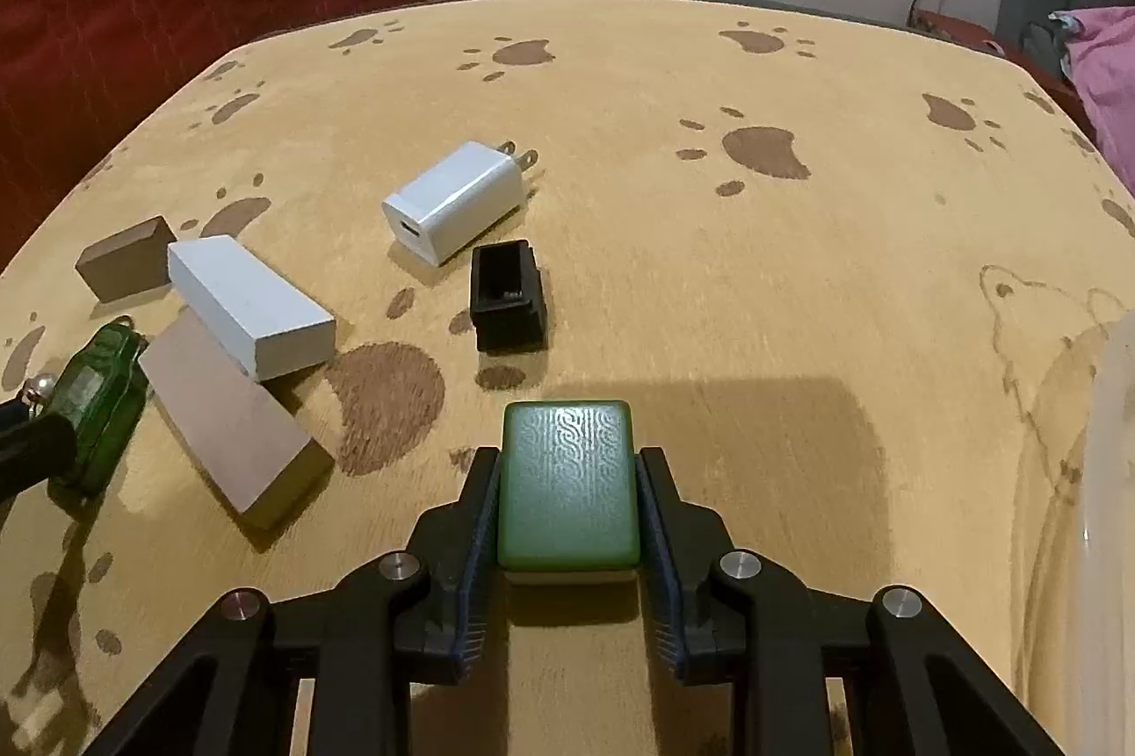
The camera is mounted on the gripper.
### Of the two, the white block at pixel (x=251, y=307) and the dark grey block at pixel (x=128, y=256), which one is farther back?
The farther one is the dark grey block.

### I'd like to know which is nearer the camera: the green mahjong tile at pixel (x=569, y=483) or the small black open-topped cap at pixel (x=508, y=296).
I'd say the green mahjong tile.

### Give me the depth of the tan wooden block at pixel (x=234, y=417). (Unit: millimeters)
About 130 mm.

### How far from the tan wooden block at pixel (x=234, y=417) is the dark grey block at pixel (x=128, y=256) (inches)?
Straight line: 4.9 in.

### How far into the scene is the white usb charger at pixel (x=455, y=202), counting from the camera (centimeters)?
Looks like 17.3 cm.

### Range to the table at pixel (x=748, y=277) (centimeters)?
Roughly 16.9 cm from the viewpoint.

